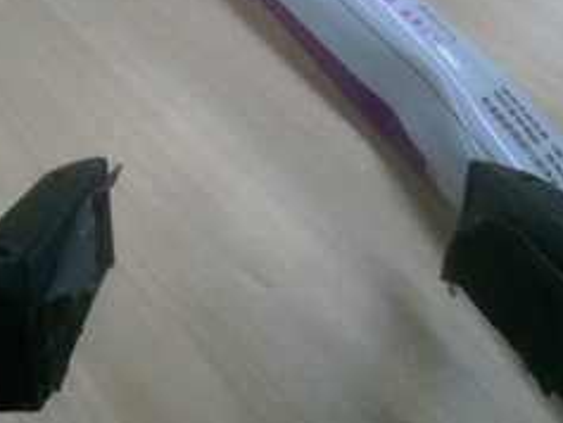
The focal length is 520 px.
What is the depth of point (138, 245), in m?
0.134
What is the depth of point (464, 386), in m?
0.116
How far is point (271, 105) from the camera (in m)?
0.154
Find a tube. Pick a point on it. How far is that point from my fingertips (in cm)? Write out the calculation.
Where the fingertips would meet: pixel (277, 184), depth ≈ 11.2 cm
Tube: pixel (431, 91), depth ≈ 12.4 cm
Ahead = object depth − fingertip depth = 12.4 − 11.2 = 1.2 cm
Right of the fingertips ≈ 3.8 cm
Down from the fingertips ≈ -2.2 cm
Straight-line distance = √(ahead² + right² + down²) = √(1.2² + 3.8² + (-2.2)²) = 4.6 cm
